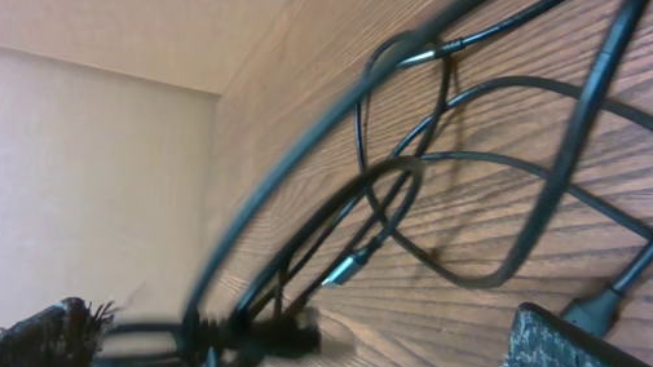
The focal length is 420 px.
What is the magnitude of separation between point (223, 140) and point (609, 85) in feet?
2.564

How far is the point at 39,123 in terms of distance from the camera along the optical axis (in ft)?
2.802

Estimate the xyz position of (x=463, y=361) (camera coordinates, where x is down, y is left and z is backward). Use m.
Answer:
(0.090, -0.070, -0.219)

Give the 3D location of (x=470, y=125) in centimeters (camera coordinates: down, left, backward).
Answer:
(-3.2, -7.8, -23.1)

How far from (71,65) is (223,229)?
0.519m

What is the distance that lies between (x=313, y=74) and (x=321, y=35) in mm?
41

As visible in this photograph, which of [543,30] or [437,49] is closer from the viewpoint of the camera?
[543,30]

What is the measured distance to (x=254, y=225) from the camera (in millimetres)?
591

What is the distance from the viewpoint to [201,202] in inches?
38.82

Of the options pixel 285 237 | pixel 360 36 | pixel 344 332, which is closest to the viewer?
pixel 344 332

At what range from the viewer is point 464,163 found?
9.13 inches

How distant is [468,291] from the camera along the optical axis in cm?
22.1

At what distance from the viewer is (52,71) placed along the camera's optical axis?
0.870 meters

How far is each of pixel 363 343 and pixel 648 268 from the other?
7.74 inches

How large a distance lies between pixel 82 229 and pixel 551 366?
969 mm

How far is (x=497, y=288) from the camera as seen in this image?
0.672 ft

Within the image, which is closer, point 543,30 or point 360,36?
point 543,30

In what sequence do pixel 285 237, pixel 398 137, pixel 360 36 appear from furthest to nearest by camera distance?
pixel 285 237 > pixel 360 36 > pixel 398 137

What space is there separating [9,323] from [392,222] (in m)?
0.871

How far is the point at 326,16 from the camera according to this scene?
42.9cm

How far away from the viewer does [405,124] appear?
0.938 ft

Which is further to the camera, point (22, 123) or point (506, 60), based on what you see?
point (22, 123)

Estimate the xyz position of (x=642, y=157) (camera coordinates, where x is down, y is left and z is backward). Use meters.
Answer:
(-0.010, -0.112, -0.153)
